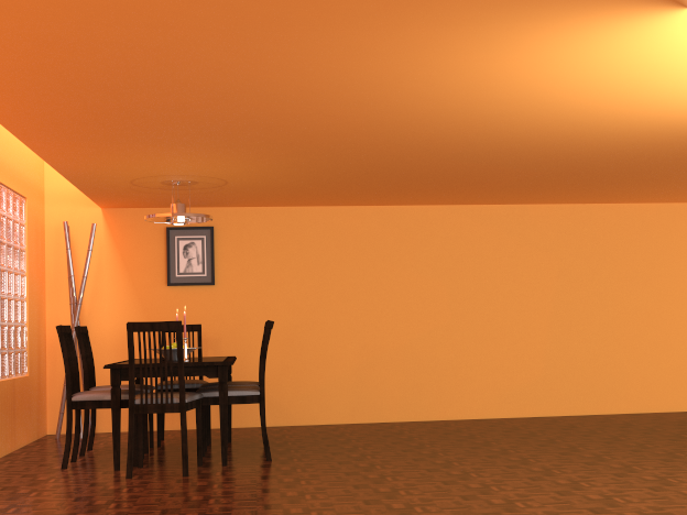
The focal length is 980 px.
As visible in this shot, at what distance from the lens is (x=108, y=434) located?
288 inches

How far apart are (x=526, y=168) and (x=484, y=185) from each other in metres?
0.69

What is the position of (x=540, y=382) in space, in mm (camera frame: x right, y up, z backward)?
(1579, -1004, -7778)

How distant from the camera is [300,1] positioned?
295cm

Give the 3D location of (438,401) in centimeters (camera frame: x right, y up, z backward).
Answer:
(76, -114, -769)

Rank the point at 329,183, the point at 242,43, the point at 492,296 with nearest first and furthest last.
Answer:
the point at 242,43
the point at 329,183
the point at 492,296

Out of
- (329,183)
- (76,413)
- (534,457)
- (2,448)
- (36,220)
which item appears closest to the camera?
(534,457)

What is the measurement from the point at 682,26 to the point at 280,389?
4948 millimetres

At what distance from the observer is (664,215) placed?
798 centimetres

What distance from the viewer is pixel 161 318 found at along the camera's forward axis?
754 cm

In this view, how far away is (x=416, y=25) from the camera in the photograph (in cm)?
320

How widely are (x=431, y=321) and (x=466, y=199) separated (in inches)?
39.8

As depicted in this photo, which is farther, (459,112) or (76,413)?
(76,413)

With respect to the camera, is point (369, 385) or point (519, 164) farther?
point (369, 385)

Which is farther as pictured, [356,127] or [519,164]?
[519,164]

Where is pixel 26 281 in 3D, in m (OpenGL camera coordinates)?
(-2.21, -0.17, -6.89)

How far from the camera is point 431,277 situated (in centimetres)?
776

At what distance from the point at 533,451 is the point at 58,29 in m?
3.66

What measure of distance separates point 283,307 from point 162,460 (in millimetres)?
2191

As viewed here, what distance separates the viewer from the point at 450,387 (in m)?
7.70

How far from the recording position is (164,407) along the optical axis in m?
5.05

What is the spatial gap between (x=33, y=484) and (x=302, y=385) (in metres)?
3.00

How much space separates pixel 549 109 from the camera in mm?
4461
